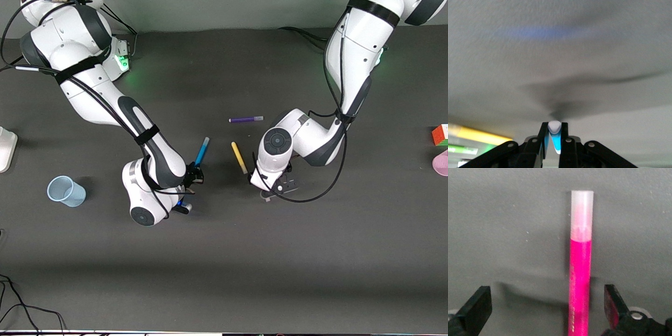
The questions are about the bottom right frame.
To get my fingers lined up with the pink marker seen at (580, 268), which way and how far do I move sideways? right: 2.5 cm
